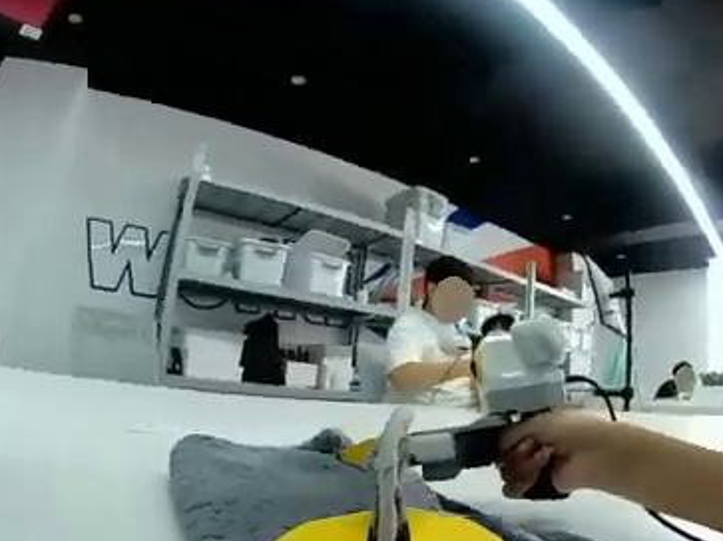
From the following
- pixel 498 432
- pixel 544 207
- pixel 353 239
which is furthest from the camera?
pixel 544 207

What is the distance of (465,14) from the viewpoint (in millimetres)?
2057

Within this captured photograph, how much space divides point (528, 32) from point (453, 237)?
5.731ft

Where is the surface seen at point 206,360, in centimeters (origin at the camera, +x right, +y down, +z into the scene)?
(-90.1, 50.1, 227.7)

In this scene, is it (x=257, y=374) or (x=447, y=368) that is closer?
(x=447, y=368)

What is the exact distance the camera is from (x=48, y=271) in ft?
7.02

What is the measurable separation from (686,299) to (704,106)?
3.34 m

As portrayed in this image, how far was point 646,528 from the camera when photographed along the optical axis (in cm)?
22.7

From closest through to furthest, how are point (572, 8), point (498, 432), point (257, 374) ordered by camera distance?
point (498, 432), point (572, 8), point (257, 374)

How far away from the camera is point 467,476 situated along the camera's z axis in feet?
1.36

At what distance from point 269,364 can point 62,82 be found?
249.7 cm

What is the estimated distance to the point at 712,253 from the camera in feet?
13.67

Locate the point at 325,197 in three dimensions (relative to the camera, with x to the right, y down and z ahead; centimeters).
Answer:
(-29.1, -59.2, 338.5)

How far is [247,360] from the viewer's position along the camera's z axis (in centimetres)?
252.6

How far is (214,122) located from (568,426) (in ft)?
10.64

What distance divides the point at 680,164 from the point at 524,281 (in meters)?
1.82

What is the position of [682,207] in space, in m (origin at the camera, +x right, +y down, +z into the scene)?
(3.467, -0.819, 3.610)

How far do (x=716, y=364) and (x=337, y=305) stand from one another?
16.218ft

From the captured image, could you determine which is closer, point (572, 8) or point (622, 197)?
point (572, 8)

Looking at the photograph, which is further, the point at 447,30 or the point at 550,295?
the point at 550,295

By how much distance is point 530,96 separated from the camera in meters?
2.63

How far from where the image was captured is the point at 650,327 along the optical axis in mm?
4738

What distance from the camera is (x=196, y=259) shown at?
230.2 cm
